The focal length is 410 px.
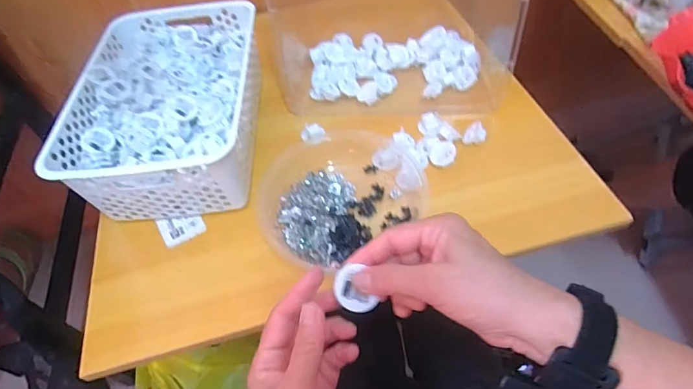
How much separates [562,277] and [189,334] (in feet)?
2.745

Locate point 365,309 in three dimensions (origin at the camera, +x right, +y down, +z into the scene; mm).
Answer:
(13, 81, 288)

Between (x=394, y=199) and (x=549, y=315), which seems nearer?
(x=549, y=315)

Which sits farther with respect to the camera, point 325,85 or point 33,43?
point 33,43

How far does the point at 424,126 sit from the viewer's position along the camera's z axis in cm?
55.4

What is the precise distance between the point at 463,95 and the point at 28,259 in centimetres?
114.0

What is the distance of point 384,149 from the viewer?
530mm

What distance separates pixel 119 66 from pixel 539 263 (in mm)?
933

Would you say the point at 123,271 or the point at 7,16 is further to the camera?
the point at 7,16

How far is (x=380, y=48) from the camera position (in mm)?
641

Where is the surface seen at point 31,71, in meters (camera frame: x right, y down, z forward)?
(-0.594, -0.233, 0.765)

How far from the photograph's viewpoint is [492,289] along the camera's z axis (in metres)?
0.245

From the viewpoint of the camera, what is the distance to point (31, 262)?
1.058 metres

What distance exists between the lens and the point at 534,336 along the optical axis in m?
0.238

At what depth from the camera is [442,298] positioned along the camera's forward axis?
0.253m

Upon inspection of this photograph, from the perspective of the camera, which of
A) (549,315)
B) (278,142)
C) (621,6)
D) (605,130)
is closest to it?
(549,315)

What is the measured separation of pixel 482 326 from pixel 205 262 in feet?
1.075

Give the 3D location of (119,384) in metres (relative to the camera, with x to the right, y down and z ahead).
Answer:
(-0.454, 0.379, 0.810)

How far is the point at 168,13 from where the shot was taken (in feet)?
1.970

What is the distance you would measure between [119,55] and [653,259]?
3.584ft

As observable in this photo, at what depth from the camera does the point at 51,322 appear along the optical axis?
628 millimetres

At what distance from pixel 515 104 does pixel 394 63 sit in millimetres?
184

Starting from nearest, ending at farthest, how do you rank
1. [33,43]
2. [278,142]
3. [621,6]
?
[278,142] → [621,6] → [33,43]
